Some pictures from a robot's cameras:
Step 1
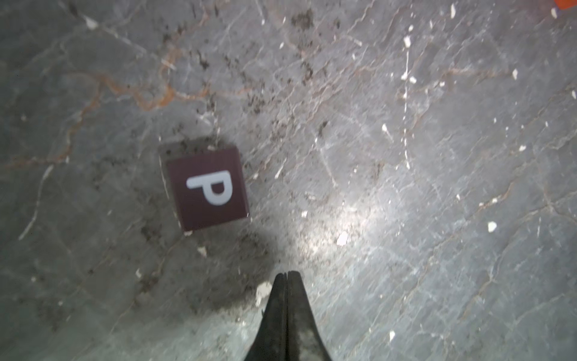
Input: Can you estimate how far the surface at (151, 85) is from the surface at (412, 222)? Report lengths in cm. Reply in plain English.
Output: As the crow flies, the surface at (412, 222) to the surface at (151, 85) is 15.9 cm.
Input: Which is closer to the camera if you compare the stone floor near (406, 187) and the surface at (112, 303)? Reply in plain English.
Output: Of the surface at (112, 303) and the stone floor near (406, 187), the one nearer the lens is the surface at (112, 303).
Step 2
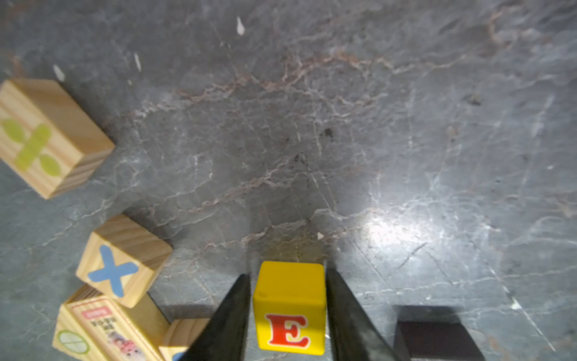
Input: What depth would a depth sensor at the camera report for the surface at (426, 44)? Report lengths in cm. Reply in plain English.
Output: The depth at the surface at (426, 44) is 6.1 cm.
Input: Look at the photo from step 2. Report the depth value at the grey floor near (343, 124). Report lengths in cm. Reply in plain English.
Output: The grey floor near (343, 124) appears at a camera distance of 7.1 cm.
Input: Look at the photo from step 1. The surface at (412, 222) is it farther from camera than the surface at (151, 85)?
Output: Yes.
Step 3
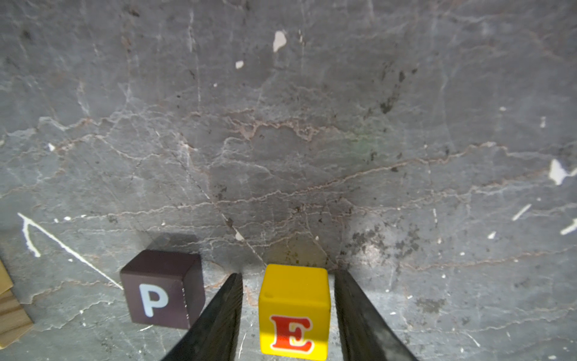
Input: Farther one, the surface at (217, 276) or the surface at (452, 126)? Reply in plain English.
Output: Between the surface at (217, 276) and the surface at (452, 126), the greater distance from the camera belongs to the surface at (217, 276).
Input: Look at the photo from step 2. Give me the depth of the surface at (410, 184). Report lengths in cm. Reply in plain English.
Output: The surface at (410, 184) sits 7.6 cm from the camera.
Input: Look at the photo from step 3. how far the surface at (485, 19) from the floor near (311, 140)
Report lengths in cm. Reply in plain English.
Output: The actual distance between the surface at (485, 19) and the floor near (311, 140) is close to 6.5 cm.
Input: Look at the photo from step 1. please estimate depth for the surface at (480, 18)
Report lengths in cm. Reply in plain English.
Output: The surface at (480, 18) lies at roughly 12.7 cm from the camera.
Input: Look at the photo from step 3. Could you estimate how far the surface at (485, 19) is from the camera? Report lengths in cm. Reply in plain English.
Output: Measured from the camera, the surface at (485, 19) is 6.4 cm away.
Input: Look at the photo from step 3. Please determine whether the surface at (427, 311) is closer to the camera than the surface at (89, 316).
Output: Yes.
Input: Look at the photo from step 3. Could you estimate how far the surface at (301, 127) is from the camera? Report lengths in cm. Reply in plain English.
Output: In camera coordinates, the surface at (301, 127) has a depth of 7.8 cm.
